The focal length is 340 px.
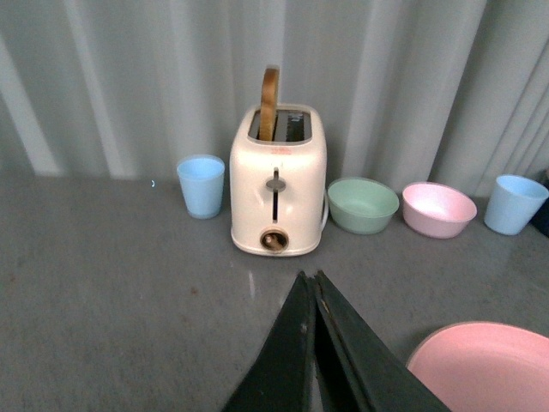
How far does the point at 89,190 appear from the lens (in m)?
0.669

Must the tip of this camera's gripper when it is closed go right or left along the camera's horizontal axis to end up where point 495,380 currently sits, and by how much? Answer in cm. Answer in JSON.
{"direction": "right", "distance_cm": 22.2}

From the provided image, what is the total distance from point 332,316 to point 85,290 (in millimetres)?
465

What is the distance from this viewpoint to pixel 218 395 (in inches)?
13.36

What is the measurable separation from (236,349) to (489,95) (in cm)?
56.0

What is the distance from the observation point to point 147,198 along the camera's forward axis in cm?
65.0

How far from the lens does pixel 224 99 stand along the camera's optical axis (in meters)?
0.623

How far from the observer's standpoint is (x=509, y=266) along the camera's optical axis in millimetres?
518

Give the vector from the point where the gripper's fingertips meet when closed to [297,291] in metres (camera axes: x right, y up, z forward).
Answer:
(-0.003, 0.001, -0.015)

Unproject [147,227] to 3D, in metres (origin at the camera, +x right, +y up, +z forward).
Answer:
(-0.212, -0.028, 0.570)

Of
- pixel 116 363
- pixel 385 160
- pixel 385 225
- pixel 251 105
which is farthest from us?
pixel 385 160

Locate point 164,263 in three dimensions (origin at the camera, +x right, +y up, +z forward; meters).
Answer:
(-0.160, -0.077, 0.499)

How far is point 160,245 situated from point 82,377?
0.720 feet

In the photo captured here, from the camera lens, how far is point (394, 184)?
673 mm

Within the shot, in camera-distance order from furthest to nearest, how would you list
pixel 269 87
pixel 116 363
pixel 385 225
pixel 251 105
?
pixel 251 105 > pixel 385 225 > pixel 269 87 > pixel 116 363

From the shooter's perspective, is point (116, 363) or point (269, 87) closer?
point (116, 363)

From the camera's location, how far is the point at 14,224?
1.868 feet

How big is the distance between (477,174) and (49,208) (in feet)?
2.616

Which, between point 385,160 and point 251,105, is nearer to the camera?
point 251,105

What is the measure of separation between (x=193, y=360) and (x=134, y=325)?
3.59 inches

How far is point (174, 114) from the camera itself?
2.031 ft

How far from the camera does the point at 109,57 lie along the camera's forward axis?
56.7 cm

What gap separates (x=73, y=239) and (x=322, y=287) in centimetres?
55.9

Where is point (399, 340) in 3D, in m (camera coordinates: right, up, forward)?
(0.147, -0.152, 0.400)

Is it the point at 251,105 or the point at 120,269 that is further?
the point at 251,105

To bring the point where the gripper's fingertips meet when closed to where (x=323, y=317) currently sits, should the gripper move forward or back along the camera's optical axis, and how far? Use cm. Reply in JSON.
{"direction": "back", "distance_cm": 2.4}

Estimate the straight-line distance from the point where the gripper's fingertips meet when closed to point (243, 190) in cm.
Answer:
35.3
